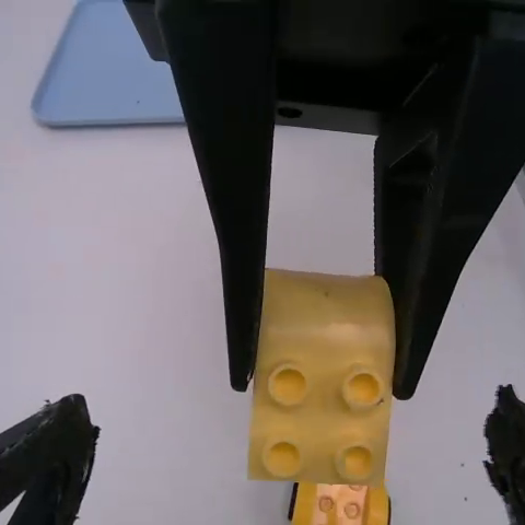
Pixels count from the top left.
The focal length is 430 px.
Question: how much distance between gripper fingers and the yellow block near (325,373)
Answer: 1.4 centimetres

